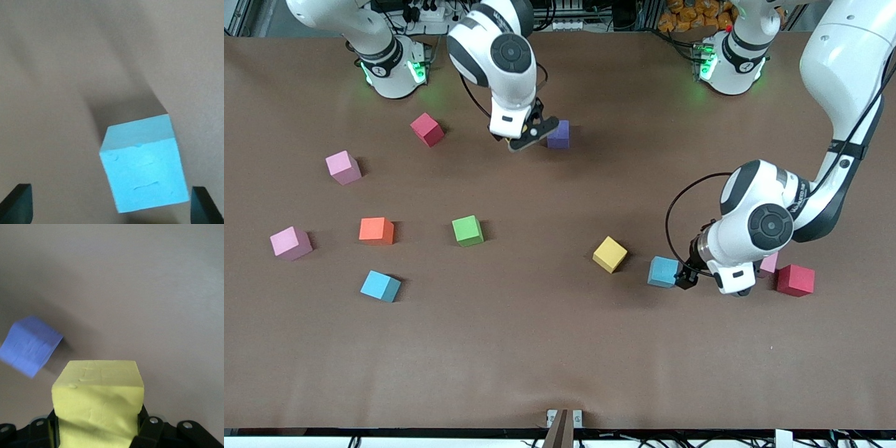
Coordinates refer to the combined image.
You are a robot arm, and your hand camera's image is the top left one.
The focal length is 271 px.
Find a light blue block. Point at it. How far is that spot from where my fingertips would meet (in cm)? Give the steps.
Where the fingertips would meet: at (112, 200), depth: about 16.4 cm
Light blue block: at (141, 164), depth: about 21.5 cm
Ahead = object depth - fingertip depth = 21.5 - 16.4 = 5.1 cm
Right of the fingertips: about 2.0 cm
Down from the fingertips: about -0.9 cm
Straight-line distance = sqrt(ahead^2 + right^2 + down^2) = sqrt(5.1^2 + 2.0^2 + (-0.9)^2) = 5.6 cm
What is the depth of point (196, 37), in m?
0.24
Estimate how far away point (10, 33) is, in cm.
25.2
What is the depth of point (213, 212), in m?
0.12
